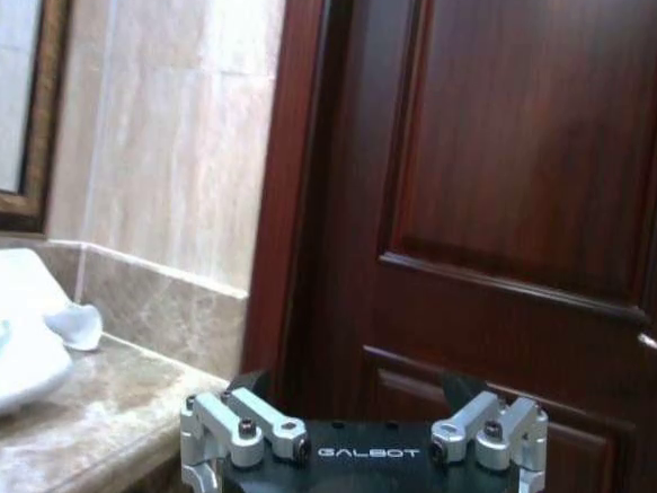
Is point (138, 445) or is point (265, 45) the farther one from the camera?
I'd go with point (265, 45).
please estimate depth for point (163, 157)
It's 70.7cm away.
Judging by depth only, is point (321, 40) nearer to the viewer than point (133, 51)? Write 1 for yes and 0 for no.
1
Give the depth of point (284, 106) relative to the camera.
The depth is 62.2cm.
